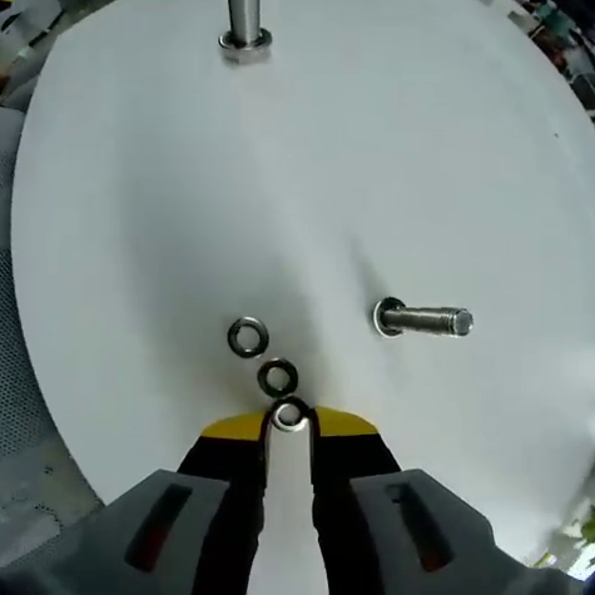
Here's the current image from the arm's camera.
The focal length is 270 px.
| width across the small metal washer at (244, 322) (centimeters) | 2.0 |
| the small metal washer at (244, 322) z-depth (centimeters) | 12.4 |
